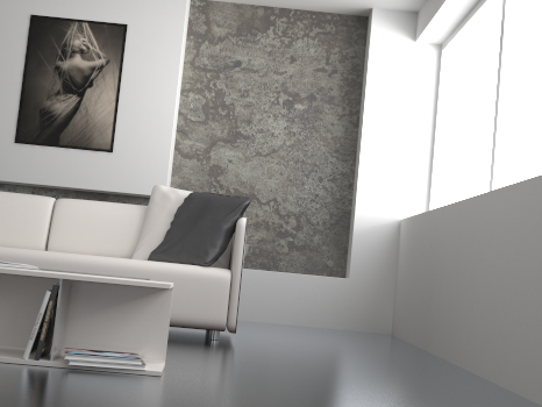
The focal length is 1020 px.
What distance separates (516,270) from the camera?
427 centimetres

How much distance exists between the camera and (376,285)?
7802mm

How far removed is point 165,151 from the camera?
7.84m

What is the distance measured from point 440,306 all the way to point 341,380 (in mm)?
2057

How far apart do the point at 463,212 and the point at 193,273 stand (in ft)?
4.84

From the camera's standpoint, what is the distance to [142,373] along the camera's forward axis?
11.6 ft

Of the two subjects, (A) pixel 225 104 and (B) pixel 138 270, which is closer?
(B) pixel 138 270

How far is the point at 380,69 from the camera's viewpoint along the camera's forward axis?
25.9 feet

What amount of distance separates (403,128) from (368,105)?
0.32 meters

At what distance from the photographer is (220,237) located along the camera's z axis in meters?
5.52

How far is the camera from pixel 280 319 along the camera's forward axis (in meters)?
7.77

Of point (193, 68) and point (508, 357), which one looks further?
point (193, 68)

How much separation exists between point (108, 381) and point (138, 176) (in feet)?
15.2

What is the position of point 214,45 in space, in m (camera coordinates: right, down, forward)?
(-0.45, -1.27, 8.18)

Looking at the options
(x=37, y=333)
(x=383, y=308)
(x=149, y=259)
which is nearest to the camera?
(x=37, y=333)

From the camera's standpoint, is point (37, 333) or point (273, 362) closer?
point (37, 333)

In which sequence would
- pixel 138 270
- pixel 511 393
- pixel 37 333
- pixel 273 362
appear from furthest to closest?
pixel 138 270 → pixel 273 362 → pixel 511 393 → pixel 37 333

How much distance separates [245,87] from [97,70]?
1180 mm

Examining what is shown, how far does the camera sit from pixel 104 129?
783cm

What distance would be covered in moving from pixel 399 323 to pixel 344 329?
0.53 metres

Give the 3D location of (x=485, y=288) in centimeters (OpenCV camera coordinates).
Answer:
(101, 40, 481)

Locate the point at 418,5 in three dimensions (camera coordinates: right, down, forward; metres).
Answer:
(1.12, -1.51, 7.72)

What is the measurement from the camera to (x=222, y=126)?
8.14 metres
